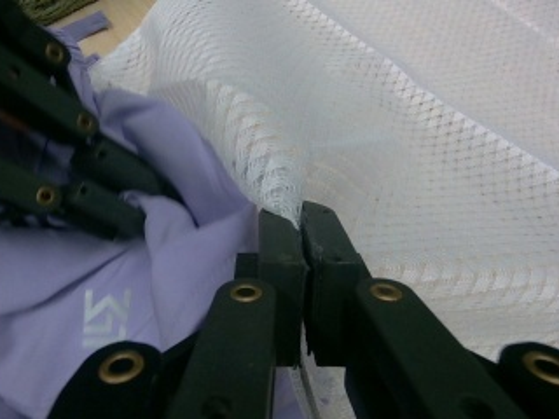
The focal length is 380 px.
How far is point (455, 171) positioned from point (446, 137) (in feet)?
0.079

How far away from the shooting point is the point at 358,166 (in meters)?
0.221

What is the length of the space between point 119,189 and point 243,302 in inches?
4.89

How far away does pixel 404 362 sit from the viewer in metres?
0.056

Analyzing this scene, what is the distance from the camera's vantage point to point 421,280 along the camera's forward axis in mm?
182

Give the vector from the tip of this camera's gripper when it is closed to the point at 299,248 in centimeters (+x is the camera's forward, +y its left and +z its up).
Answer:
(-2.7, -0.2, -0.2)

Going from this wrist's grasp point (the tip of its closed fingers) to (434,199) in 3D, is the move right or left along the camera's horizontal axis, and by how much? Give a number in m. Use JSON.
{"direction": "right", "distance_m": 0.082}

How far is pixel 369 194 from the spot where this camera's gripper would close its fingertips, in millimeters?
111

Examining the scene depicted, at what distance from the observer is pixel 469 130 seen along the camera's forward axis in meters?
0.235

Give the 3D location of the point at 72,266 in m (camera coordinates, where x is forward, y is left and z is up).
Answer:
(0.172, 0.097, -0.027)

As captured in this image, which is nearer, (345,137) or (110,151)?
(110,151)

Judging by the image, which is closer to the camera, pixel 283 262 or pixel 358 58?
pixel 283 262

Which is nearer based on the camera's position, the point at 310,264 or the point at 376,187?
the point at 310,264

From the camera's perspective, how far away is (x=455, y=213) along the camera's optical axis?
208 millimetres

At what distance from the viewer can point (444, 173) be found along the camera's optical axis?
0.223 metres

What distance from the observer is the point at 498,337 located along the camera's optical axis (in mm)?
178

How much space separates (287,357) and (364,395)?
0.057ft

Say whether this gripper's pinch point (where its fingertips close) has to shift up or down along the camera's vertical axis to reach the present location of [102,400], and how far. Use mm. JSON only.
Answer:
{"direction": "down", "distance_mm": 19}

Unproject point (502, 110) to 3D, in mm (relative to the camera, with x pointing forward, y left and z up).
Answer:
(252, -144, 64)

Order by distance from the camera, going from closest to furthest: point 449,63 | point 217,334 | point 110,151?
point 217,334, point 110,151, point 449,63

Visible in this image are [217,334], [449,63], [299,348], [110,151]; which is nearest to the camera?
[217,334]

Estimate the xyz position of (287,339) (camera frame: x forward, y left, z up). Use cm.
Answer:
(8.0, -0.2, -2.7)

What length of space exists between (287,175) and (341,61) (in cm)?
17.0

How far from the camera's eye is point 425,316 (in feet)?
0.216

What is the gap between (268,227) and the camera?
93 mm

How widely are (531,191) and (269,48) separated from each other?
0.580ft

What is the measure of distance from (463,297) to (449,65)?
0.167 m
